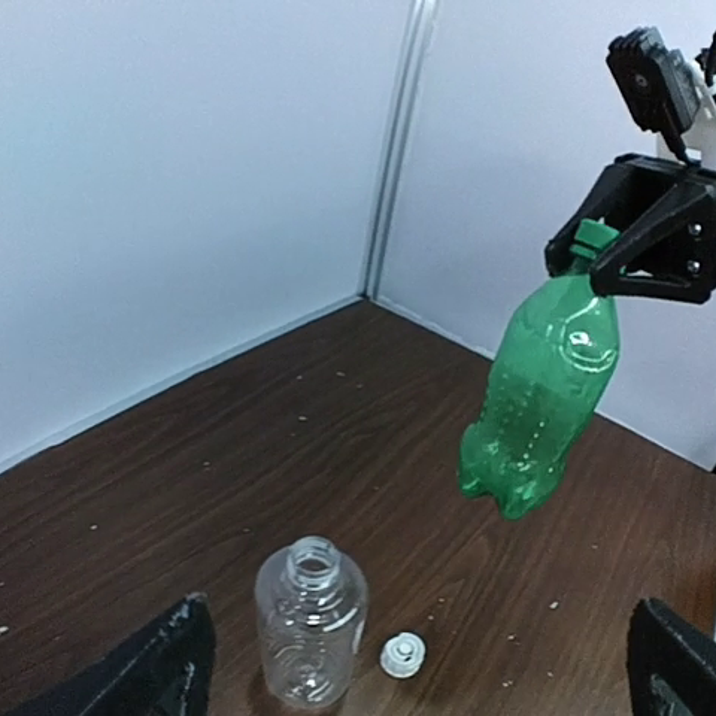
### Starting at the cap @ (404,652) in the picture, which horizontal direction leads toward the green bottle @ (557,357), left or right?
right

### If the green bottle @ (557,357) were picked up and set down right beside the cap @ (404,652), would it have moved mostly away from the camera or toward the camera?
away from the camera

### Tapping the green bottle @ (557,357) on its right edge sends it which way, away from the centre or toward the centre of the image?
toward the centre

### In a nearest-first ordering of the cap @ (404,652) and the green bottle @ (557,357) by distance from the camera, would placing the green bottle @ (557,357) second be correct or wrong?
wrong

